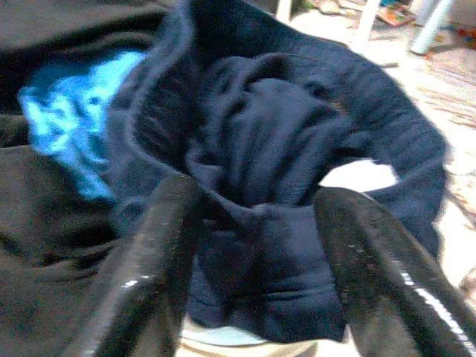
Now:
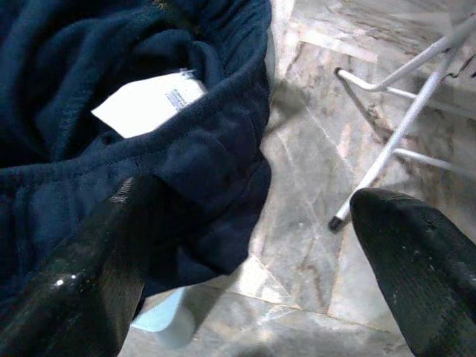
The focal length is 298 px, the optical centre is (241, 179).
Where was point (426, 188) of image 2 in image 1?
out of view
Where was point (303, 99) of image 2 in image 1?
hidden
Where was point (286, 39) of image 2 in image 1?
hidden
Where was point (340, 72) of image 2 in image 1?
hidden
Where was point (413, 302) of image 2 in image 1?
on the gripper
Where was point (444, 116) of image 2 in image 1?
out of view
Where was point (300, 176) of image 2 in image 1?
hidden
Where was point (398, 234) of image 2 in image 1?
on the gripper
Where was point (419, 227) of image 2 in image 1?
on the gripper
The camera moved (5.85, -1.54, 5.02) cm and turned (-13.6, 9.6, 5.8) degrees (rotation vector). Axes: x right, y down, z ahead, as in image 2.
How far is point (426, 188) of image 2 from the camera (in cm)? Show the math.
Same point in image 1: out of view, so can't triangulate
Depth ≈ 84.6 cm
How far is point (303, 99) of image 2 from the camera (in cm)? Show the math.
Same point in image 1: hidden, so can't triangulate
Depth ≈ 91.8 cm
